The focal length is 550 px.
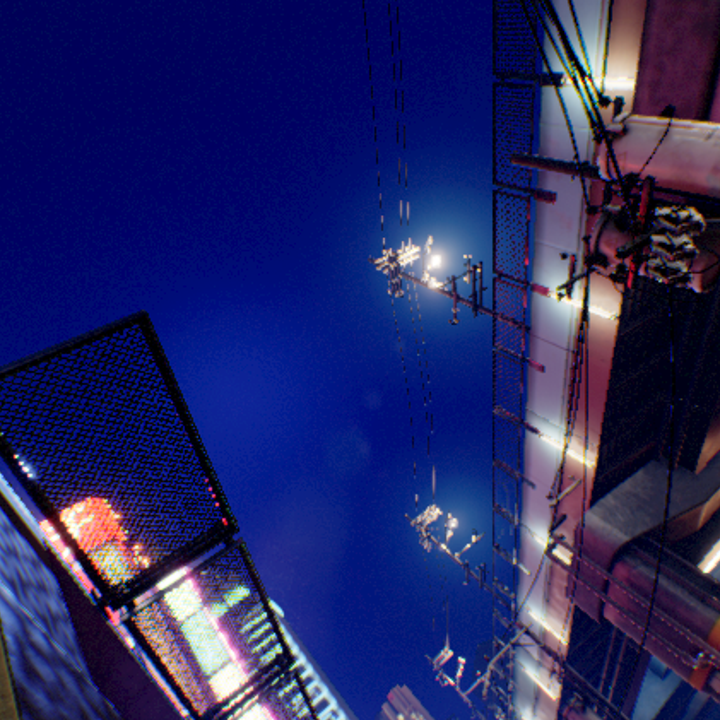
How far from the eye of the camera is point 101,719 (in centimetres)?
226

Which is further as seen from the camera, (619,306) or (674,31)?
(619,306)

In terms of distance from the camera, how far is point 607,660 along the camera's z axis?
25.3 m

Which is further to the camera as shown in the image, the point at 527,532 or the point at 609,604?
the point at 527,532

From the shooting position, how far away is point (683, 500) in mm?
16219

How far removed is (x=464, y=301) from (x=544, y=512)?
7.81 metres

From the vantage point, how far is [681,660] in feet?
49.5

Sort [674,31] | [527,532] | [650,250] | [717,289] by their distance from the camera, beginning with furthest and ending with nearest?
1. [527,532]
2. [717,289]
3. [674,31]
4. [650,250]

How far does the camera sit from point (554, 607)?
2089cm

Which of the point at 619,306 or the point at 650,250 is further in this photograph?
the point at 619,306

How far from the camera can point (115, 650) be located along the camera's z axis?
4916 mm

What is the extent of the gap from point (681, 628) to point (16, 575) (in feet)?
54.6

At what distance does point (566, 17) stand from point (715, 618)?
14831 mm

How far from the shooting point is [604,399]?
14225mm

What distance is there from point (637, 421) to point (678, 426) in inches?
62.3

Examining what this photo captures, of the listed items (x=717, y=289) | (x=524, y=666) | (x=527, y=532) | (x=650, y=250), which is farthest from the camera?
(x=524, y=666)

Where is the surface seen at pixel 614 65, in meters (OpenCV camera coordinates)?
(4.95, -5.66, 10.40)

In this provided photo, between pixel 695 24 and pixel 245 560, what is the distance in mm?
10027

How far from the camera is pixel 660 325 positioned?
14.9 meters

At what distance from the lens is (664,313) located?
14.0 metres

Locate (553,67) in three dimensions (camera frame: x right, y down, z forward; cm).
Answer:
(411, -613, 1140)

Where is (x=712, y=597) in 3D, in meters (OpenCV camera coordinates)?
(9.42, 6.34, 13.94)

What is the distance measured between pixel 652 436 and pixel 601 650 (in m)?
14.0
